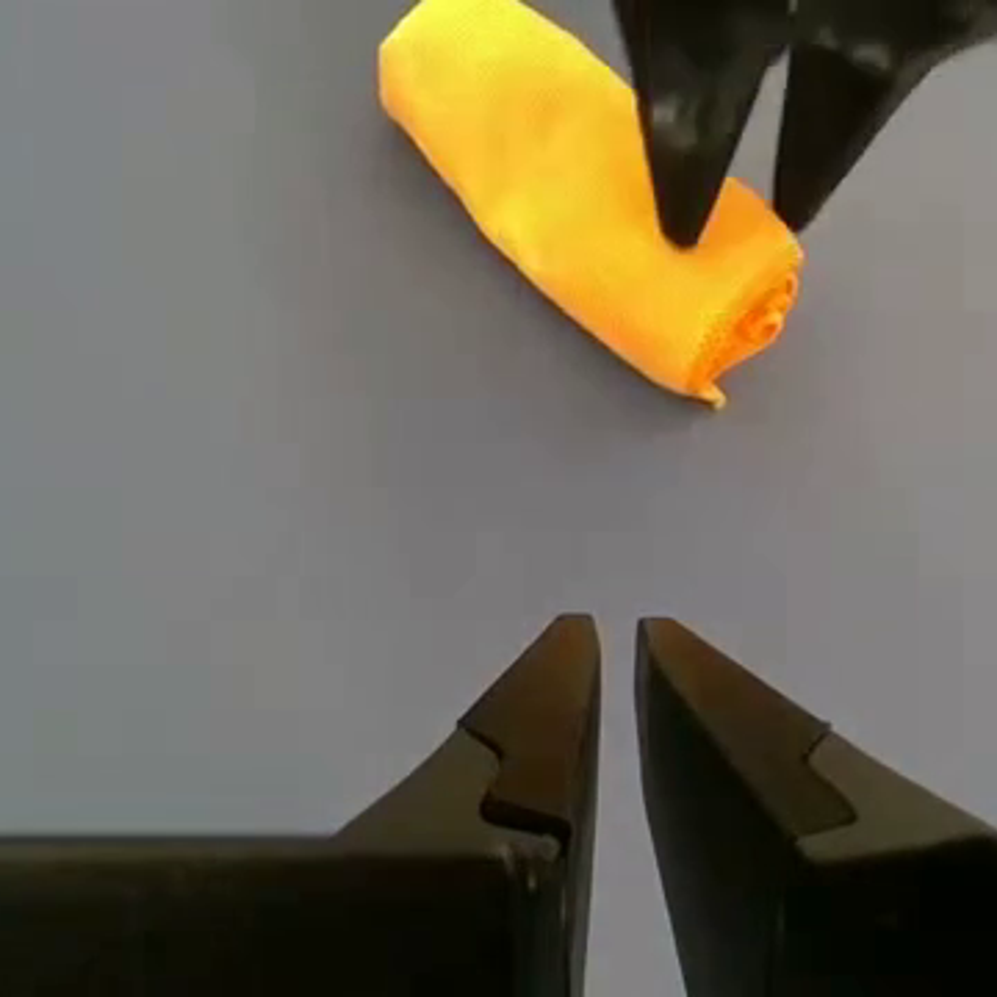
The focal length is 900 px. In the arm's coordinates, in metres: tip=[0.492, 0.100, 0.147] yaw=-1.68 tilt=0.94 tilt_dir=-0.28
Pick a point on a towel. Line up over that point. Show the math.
Towel: at (591, 206)
Going straight down, the gripper lands at: (437, 868)
Offset right in the image ≈ 0.026 m
Offset up in the image ≈ 0.176 m
Image right, in the arm's axes = (cos(yaw), sin(yaw)) = (cos(-1.68), sin(-1.68)) = (-0.109, -0.994)
Image up, in the arm's axes = (-sin(yaw), cos(yaw)) = (0.994, -0.109)
Move = offset right × image right + offset up × image up = 0.026 × (-0.109, -0.994) + 0.176 × (0.994, -0.109) = (0.172, -0.045) m
New position = tip + move = (0.492, 0.100) + (0.172, -0.045) = (0.664, 0.055) m
Distance to move = √(0.172² + (-0.045)²) = 0.178 m
Lined up before moving (within 0.02 m)? 0.178 ≥ 0.02, so no
